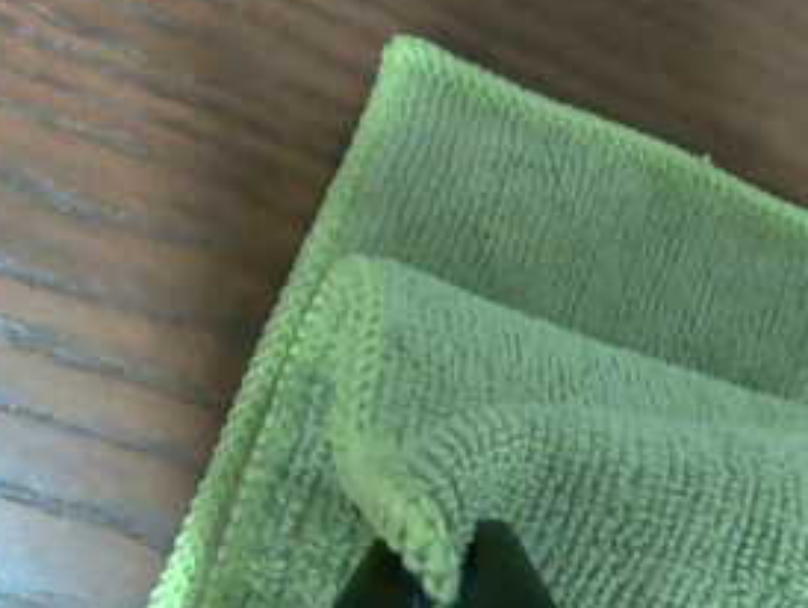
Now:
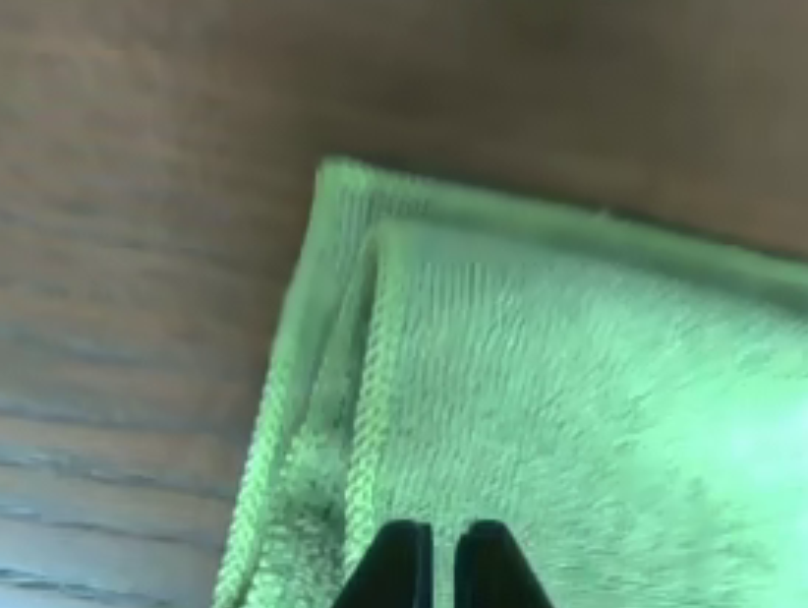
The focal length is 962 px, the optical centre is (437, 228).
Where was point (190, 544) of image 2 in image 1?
[159, 460]
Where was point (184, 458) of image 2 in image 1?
[169, 354]
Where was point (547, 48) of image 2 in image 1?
out of view
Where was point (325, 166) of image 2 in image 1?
[396, 45]
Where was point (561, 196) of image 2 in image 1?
[656, 127]
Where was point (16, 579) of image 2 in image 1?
out of view
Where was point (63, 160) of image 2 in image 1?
out of view
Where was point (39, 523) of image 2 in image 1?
out of view
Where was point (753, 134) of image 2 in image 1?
out of view
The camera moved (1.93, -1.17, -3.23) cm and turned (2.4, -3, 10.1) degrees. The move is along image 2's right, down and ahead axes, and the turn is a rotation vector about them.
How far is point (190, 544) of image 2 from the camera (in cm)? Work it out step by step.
Same point in image 1: (159, 460)
Lens distortion: small
Without the rotation = (159, 460) rotated by (-2.4, 3, -10.1) degrees = (258, 541)
Disparity in x = 258 − 190 = 68 px
Pixels from centre = 258 − 437 = -179 px
Depth = (focal length × move right − pixels from centre × move ahead) / disparity = (962 × 1.93 − (-179) × (-3.23)) / 68 = (1856.66 − 578.17) / 68 = 1278.49 / 68 = 18.8 cm
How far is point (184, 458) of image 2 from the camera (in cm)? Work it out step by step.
Same point in image 1: (169, 354)
Lens distortion: small
Without the rotation = (169, 354) rotated by (-2.4, 3, -10.1) degrees = (250, 434)
Disparity in x = 250 − 184 = 66 px
Pixels from centre = 250 − 437 = -187 px
Depth = (focal length × move right − pixels from centre × move ahead) / disparity = (962 × 1.93 − (-187) × (-3.23)) / 66 = (1856.66 − 604.01) / 66 = 1252.65 / 66 = 19.0 cm
